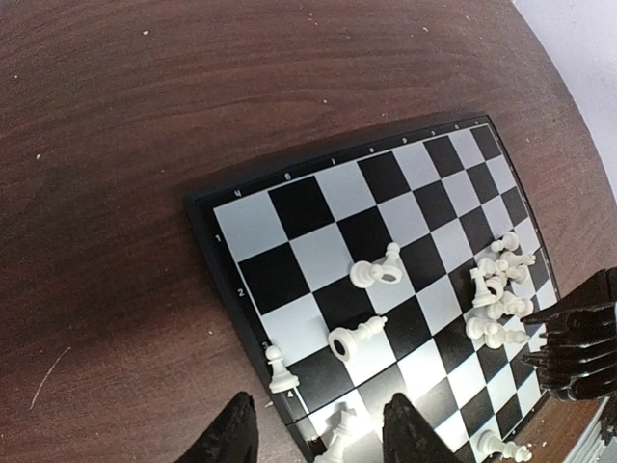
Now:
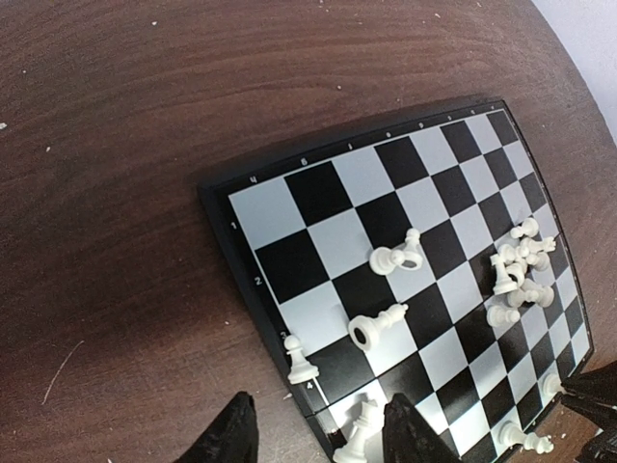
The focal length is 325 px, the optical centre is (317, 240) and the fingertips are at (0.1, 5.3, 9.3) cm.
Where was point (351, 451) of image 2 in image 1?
[330, 458]
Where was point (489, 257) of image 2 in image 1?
[469, 270]
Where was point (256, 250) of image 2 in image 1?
[240, 262]
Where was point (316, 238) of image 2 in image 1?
[298, 252]
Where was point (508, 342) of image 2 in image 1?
[487, 354]
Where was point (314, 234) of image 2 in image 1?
[296, 248]
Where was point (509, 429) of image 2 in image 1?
[488, 438]
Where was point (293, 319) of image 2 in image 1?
[274, 330]
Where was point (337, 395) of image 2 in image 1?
[317, 404]
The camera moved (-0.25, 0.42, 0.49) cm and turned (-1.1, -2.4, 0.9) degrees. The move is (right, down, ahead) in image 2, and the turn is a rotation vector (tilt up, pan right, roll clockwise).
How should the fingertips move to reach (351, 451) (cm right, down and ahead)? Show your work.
In image 1: (330, 458)
Lens distortion: too large to triangulate
Depth ≈ 15.2 cm
Right of the camera ≈ 1.9 cm
Down from the camera ≈ 11.5 cm
Offset = (right, down, depth) − fingertips = (1.9, 11.5, 15.2) − (0.1, 5.3, 9.3) = (1.8, 6.2, 5.9) cm
Between the fingers? no
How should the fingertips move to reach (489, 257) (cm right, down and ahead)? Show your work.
In image 1: (469, 270)
Lens distortion: too large to triangulate
Depth ≈ 21.3 cm
Right of the camera ≈ 12.4 cm
Down from the camera ≈ 1.2 cm
Offset = (right, down, depth) − fingertips = (12.4, 1.2, 21.3) − (0.1, 5.3, 9.3) = (12.3, -4.1, 12.0) cm
Between the fingers? no
